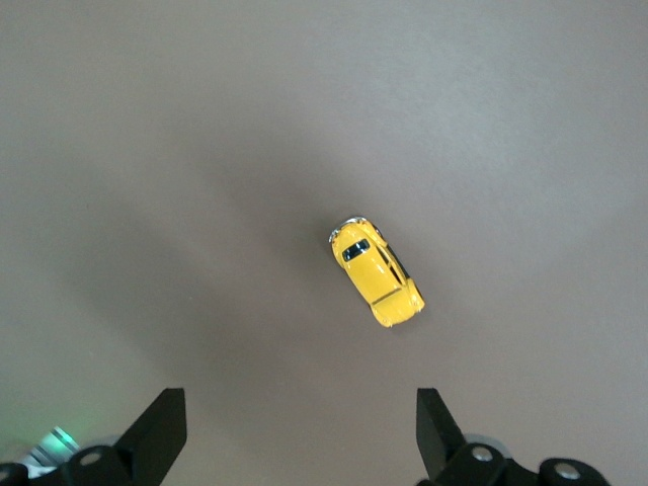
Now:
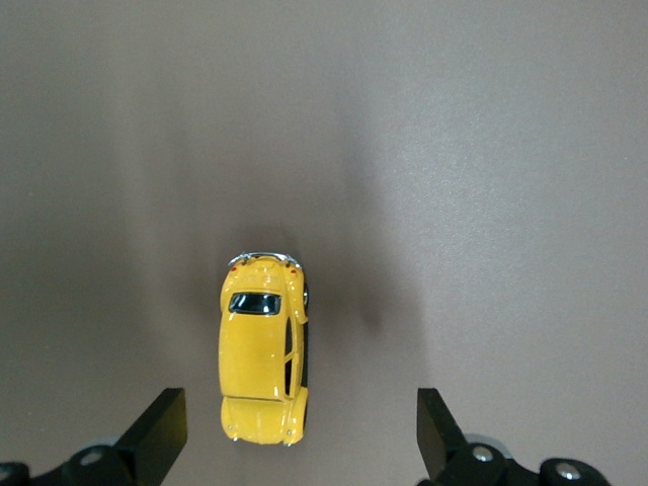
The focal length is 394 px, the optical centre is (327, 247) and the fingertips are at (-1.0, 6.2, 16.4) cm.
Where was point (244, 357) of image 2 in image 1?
[367, 279]
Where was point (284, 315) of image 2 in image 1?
[373, 246]
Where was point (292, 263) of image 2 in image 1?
[360, 220]
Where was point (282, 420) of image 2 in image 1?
[408, 299]
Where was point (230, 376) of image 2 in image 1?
[367, 292]
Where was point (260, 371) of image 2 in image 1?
[379, 280]
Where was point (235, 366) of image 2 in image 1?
[365, 286]
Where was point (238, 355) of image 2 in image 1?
[364, 280]
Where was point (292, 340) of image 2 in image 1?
[385, 256]
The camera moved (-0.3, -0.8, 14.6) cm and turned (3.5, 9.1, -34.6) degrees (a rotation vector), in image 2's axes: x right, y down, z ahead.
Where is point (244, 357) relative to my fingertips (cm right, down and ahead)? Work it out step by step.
Same point in image 1: (367, 279)
Lens distortion: small
With the camera's turn undone = (367, 279) rotated by (-3.5, -9.1, 34.6) degrees = (275, 301)
Parallax in y = 301 - 357 = -56 px
Pixels from centre = 301 - 247 = 54 px
Depth = (focal length · move down - pixels from centre · move ahead) / parallax = (394 · (-0.8) - 54 · 14.6) / (-56) = (-315.2 - 788.4) / (-56) = -1103.6 / (-56) = 19.7 cm
Right of the camera = (x - centre x) · depth / focal length = (244 - 327) · 19.7 / 394 = -4.1 cm
Down from the camera = (y - centre y) · depth / focal length = (357 - 247) · 19.7 / 394 = 5.5 cm
Offset = (right, down, depth) - fingertips = (-4.1, 5.5, 19.7) - (-1.0, 6.2, 16.4) = (-3.1, -0.7, 3.3) cm
Is that point where the fingertips would close? no
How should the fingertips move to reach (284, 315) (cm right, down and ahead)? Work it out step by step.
Same point in image 1: (373, 246)
Lens distortion: small
With the camera's turn undone = (373, 246) rotated by (-3.5, -9.1, 34.6) degrees = (299, 277)
Parallax in y = 277 - 315 = -38 px
Pixels from centre = 277 - 247 = 30 px
Depth = (focal length · move down - pixels from centre · move ahead) / parallax = (394 · (-0.8) - 30 · 14.6) / (-38) = (-315.2 - 438) / (-38) = -753.2 / (-38) = 19.8 cm
Right of the camera = (x - centre x) · depth / focal length = (284 - 327) · 19.8 / 394 = -2.2 cm
Down from the camera = (y - centre y) · depth / focal length = (315 - 247) · 19.8 / 394 = 3.4 cm
Offset = (right, down, depth) - fingertips = (-2.2, 3.4, 19.8) - (-1.0, 6.2, 16.4) = (-1.2, -2.8, 3.4) cm
Is that point where the fingertips would close? no
